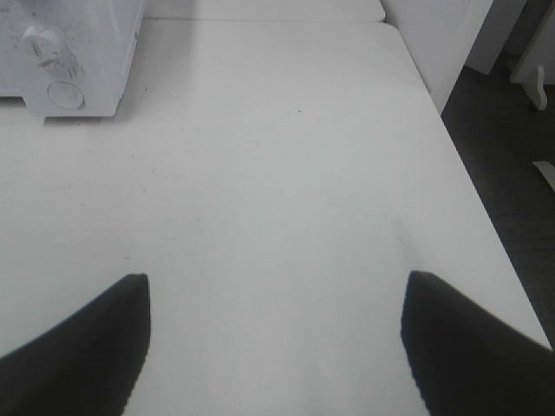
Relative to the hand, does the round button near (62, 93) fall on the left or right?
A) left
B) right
A
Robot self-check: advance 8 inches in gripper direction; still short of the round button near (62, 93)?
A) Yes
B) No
A
